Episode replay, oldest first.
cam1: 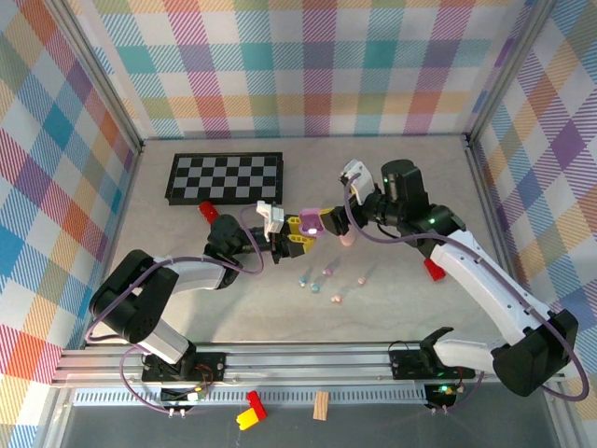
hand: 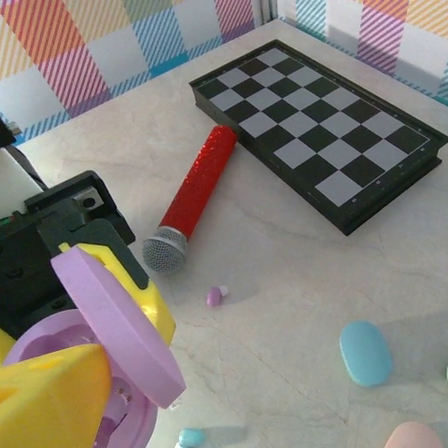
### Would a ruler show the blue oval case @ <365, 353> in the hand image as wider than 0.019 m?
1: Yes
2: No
1

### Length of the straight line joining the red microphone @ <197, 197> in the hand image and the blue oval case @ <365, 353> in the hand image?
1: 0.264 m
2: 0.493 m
1

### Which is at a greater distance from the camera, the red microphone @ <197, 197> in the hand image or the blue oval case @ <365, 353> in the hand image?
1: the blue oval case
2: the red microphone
2

